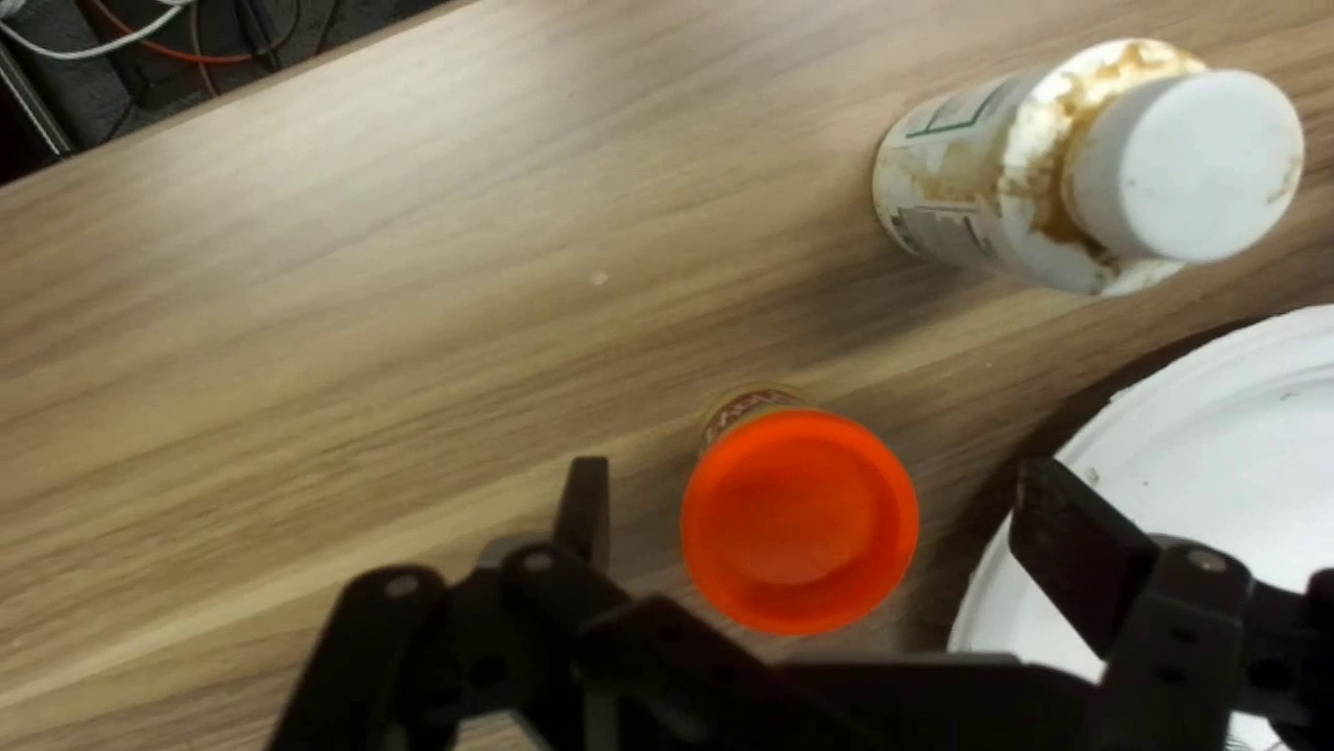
Taking the white plate located at x=1202, y=452 as the fixed target, in which direction, right or left, must the orange lid travel within the frame? Answer in JSON.

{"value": "right"}

Would the orange lid be narrow enough for fingers opened to 1 inch? Answer in JSON.

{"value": false}

